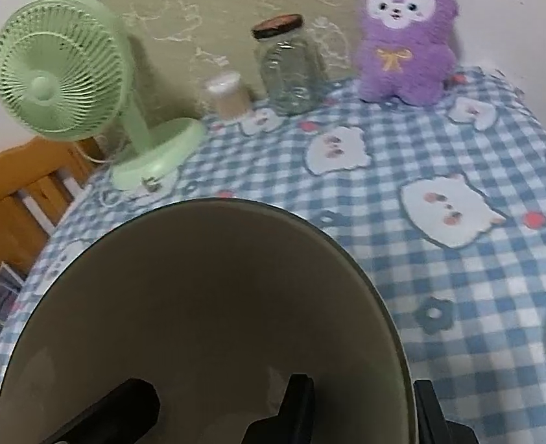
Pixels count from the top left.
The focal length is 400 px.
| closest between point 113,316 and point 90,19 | point 113,316 |
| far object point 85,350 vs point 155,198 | point 155,198 |
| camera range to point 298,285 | 4 in |
